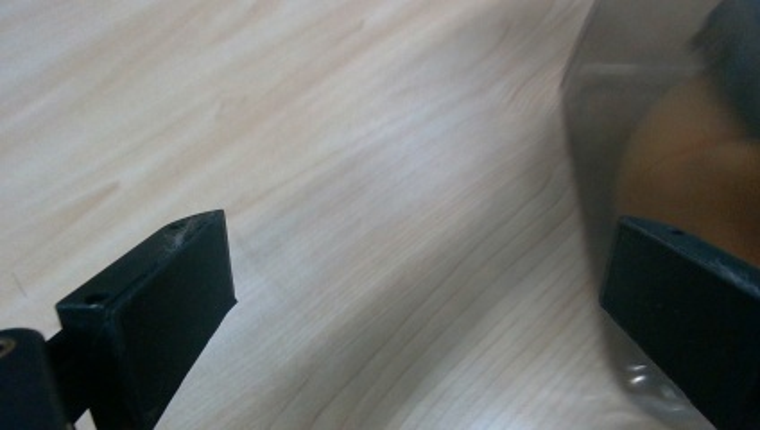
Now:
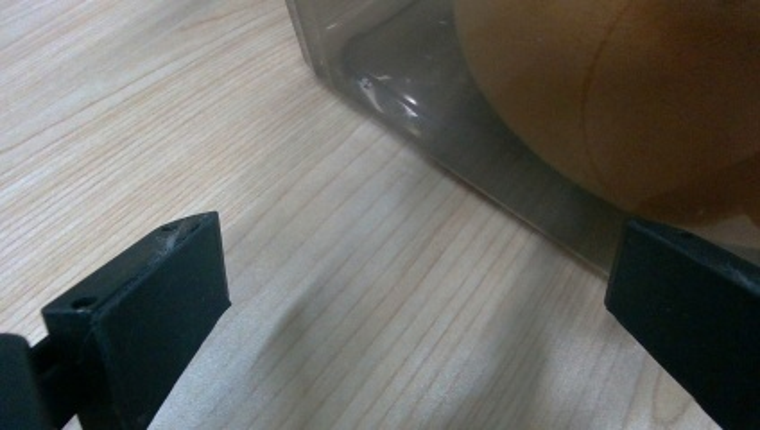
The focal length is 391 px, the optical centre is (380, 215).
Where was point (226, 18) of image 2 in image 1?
[425, 90]
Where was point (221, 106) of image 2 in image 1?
[426, 170]
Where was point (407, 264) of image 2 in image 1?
[556, 314]
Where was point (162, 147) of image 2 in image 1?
[387, 198]
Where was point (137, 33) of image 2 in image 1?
[359, 94]
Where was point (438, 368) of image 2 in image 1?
[572, 387]
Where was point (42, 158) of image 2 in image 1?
[307, 194]
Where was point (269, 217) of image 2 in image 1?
[464, 265]
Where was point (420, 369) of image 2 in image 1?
[560, 386]
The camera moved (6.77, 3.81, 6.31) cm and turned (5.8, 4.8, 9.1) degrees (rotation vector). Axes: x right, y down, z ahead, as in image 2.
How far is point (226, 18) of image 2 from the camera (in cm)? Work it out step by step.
In image 1: (425, 90)
Lens distortion: small
Without the rotation = (425, 90) rotated by (-5.8, -4.8, -9.1) degrees = (375, 130)
Parallax in x = 375 - 226 = 149 px
Pixels from centre = 375 - 380 = -5 px
Depth = (focal length · move right - pixels from centre · move ahead) / parallax = (391 · 6.77 - (-5) · 6.31) / 149 = (2647.07 - (-31.55)) / 149 = 2678.62 / 149 = 18.0 cm
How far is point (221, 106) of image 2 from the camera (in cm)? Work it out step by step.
In image 1: (426, 170)
Lens distortion: small
Without the rotation = (426, 170) rotated by (-5.8, -4.8, -9.1) degrees = (388, 206)
Parallax in x = 388 - 221 = 167 px
Pixels from centre = 388 - 380 = 8 px
Depth = (focal length · move right - pixels from centre · move ahead) / parallax = (391 · 6.77 - 8 · 6.31) / 167 = (2647.07 - 50.48) / 167 = 2596.59 / 167 = 15.5 cm
